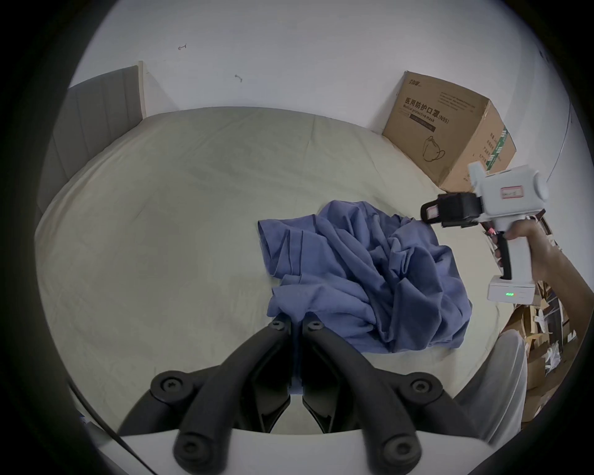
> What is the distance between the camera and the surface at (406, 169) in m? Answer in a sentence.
It's 0.581 metres away.
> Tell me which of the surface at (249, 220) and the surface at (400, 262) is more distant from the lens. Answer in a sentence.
The surface at (249, 220) is further.
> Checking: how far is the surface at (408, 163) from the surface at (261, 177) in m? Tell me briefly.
Approximately 0.690 metres.
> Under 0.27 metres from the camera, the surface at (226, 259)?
yes
